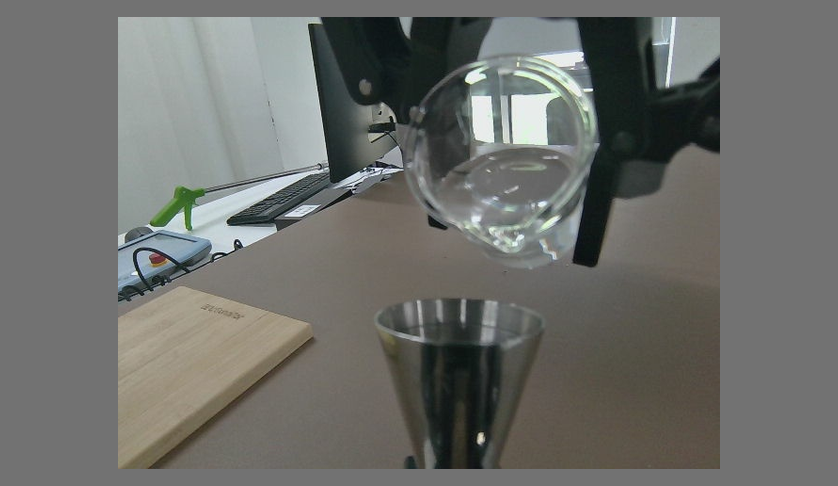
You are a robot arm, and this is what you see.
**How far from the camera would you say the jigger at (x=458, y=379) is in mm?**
105

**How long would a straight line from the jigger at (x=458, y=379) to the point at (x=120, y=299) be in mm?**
905

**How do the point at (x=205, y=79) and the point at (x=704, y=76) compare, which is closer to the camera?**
point at (x=704, y=76)

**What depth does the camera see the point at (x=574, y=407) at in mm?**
348

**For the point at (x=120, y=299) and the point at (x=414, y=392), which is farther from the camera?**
point at (x=120, y=299)

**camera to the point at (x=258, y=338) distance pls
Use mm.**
452

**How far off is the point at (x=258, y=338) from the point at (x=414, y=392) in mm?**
384

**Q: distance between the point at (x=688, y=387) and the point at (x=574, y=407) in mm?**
97

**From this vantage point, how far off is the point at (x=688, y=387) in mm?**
355

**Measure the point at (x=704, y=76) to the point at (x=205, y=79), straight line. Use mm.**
2668

